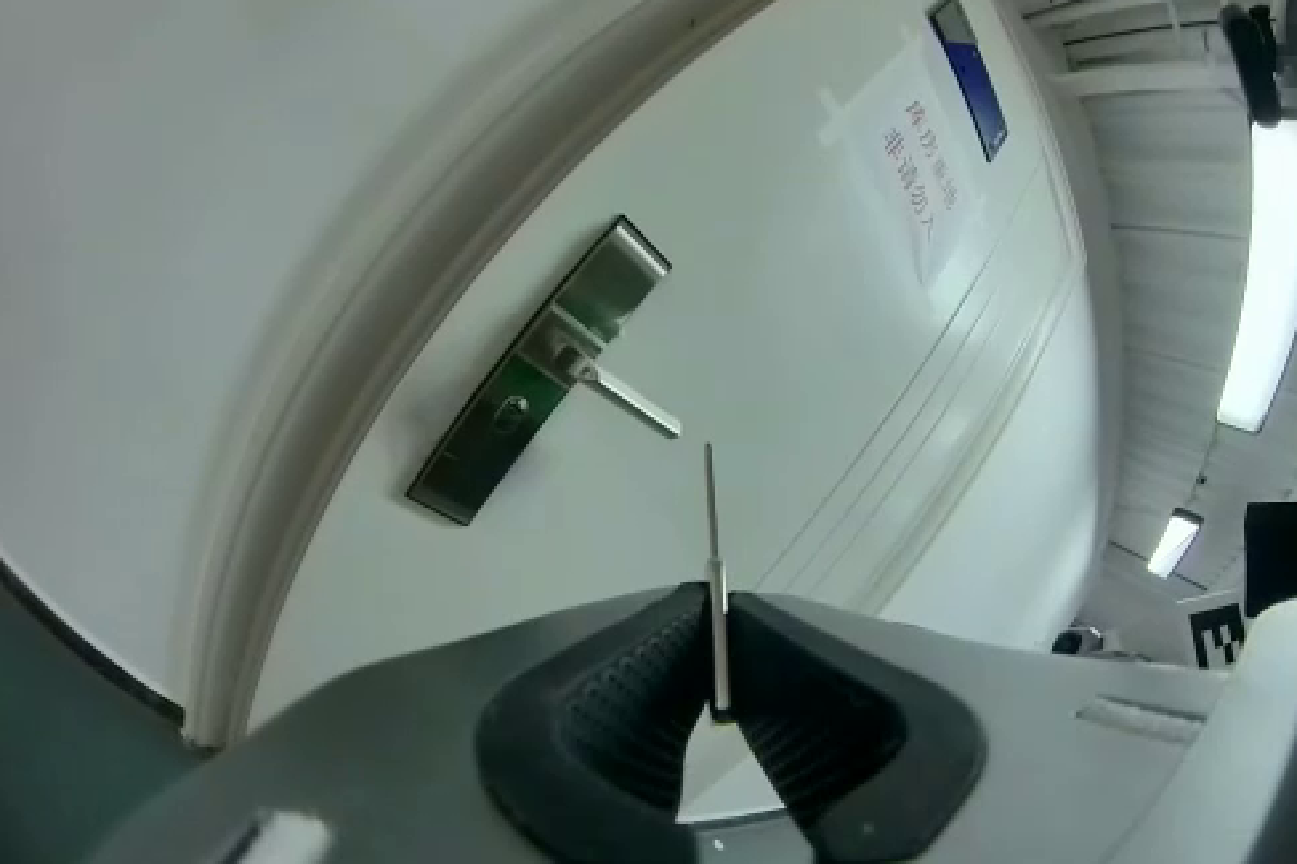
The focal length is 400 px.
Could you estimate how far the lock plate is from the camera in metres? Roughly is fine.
0.34 m.
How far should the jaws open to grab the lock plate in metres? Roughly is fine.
0.07 m.
